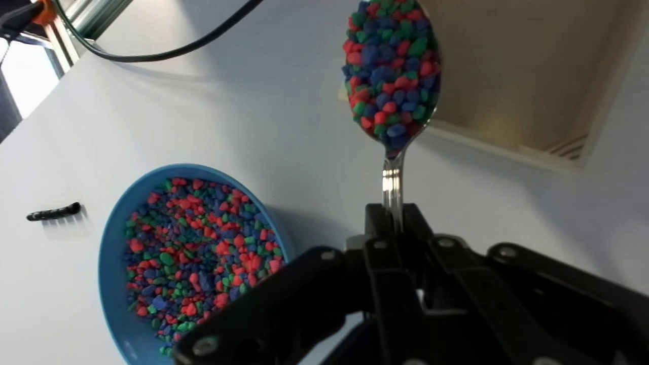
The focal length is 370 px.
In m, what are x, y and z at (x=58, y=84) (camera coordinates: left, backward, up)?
(0.293, -0.405, 0.110)

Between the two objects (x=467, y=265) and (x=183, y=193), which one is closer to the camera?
(x=467, y=265)

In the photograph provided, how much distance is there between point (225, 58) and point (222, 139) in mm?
70

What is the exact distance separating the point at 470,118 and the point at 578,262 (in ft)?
0.371

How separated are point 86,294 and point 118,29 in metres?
0.282

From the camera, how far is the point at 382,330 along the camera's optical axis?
0.079 metres

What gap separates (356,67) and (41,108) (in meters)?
0.426

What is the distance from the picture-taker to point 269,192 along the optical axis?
312mm

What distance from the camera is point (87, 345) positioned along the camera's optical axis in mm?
408

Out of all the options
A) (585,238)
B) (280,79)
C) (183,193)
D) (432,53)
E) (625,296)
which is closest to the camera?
(625,296)

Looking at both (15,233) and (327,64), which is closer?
(327,64)

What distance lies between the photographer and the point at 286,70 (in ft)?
0.989

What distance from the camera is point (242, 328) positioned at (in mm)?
88

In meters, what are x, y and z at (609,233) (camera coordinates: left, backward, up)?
(-0.171, -0.226, -0.029)

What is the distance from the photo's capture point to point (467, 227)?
25.5cm

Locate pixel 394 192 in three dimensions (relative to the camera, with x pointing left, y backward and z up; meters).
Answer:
(-0.029, -0.159, -0.003)

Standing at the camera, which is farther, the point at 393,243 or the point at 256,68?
the point at 256,68

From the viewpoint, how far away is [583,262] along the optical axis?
23.1 centimetres

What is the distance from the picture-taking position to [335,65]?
0.934 feet

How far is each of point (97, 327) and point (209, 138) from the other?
0.251 m

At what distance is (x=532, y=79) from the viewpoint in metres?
0.236

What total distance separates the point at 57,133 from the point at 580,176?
19.26 inches

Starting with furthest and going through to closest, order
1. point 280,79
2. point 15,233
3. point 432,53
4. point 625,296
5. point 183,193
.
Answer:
point 15,233
point 280,79
point 183,193
point 432,53
point 625,296
